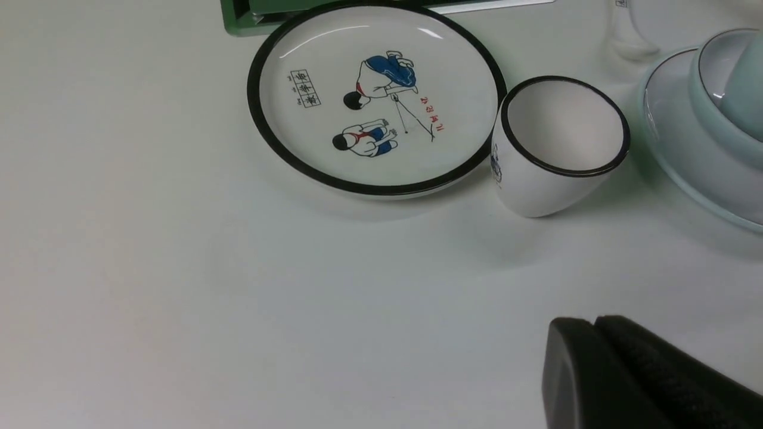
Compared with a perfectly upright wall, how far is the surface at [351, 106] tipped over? 89 deg
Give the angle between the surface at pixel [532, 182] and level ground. 79 deg
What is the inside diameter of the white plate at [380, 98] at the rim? 17.5 centimetres
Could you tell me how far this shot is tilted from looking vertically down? 31 deg
